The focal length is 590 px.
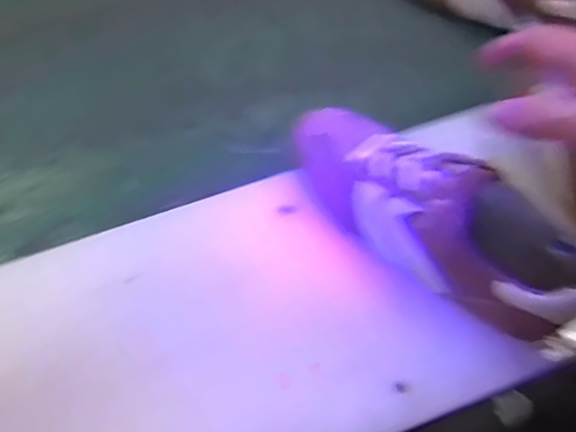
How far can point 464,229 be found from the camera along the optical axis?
0.45 metres

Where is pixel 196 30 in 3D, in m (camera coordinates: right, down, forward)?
(-0.114, -0.228, 0.722)

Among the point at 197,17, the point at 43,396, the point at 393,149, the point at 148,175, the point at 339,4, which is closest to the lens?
the point at 43,396

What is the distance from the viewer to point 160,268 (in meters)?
0.48

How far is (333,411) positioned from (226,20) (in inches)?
18.41

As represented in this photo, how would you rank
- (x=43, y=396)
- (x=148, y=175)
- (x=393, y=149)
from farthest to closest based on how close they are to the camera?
(x=148, y=175) > (x=393, y=149) > (x=43, y=396)

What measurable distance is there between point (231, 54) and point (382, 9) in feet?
0.98

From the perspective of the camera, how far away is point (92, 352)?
0.47 m

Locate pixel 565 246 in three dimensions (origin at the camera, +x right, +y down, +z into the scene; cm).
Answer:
(19.0, 2.2, 44.2)

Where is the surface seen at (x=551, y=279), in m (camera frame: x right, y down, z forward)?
(0.180, 0.045, 0.437)

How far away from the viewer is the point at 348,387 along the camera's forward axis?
0.47 m

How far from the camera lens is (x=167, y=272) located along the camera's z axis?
1.592ft

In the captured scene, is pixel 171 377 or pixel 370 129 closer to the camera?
pixel 171 377

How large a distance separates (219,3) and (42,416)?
0.50m

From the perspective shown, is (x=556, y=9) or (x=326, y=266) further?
(x=556, y=9)

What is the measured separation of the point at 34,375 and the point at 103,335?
6.4 cm

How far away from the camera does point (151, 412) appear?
0.47 m

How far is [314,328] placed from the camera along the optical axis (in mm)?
480

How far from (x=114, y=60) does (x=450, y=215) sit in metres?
0.50

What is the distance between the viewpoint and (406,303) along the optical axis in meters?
0.49

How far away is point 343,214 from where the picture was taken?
0.51 m

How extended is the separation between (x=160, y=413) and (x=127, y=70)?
18.64 inches

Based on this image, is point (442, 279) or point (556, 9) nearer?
point (442, 279)
